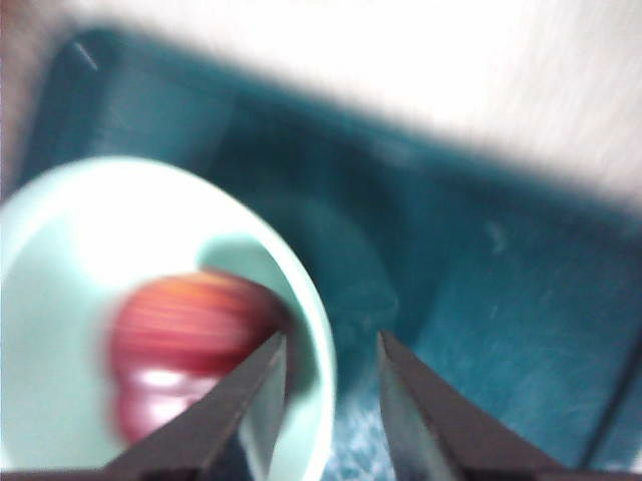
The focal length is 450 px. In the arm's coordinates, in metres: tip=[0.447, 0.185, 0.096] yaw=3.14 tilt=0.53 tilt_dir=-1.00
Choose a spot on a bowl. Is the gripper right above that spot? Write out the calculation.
Bowl: pixel (101, 225)
Spot straight below the gripper: (373, 324)
Error right in the image: about -0.090 m
Error up in the image: about 0.036 m
Image right, in the arm's axes = (cos(yaw), sin(yaw)) = (cos(3.14), sin(3.14)) = (-1.000, 0.002)
Image up, in the arm's axes = (-sin(yaw), cos(yaw)) = (-0.002, -1.000)
Move = error right * image right + error up * image up = -0.090 * (-1.000, 0.002) + 0.036 * (-0.002, -1.000) = (0.090, -0.036) m
Target = tip + move = (0.447, 0.185) + (0.090, -0.036) = (0.537, 0.149) m
Distance to move = sqrt(0.090^2 + (-0.036)^2) = 0.097 m
Lined up (within 0.02 m)? 0.097 >= 0.02, so no
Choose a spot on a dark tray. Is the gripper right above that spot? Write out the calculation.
Dark tray: pixel (500, 273)
Spot straight below the gripper: (373, 324)
Error right in the image: about 0.046 m
Error up in the image: about 0.021 m
Image right, in the arm's axes = (cos(yaw), sin(yaw)) = (cos(3.14), sin(3.14)) = (-1.000, 0.002)
Image up, in the arm's axes = (-sin(yaw), cos(yaw)) = (-0.002, -1.000)
Move = error right * image right + error up * image up = 0.046 * (-1.000, 0.002) + 0.021 * (-0.002, -1.000) = (-0.046, -0.021) m
Target = tip + move = (0.447, 0.185) + (-0.046, -0.021) = (0.401, 0.164) m
Distance to move = sqrt((-0.046)^2 + (-0.021)^2) = 0.051 m
Lined up (within 0.02 m)? 0.051 >= 0.02, so no
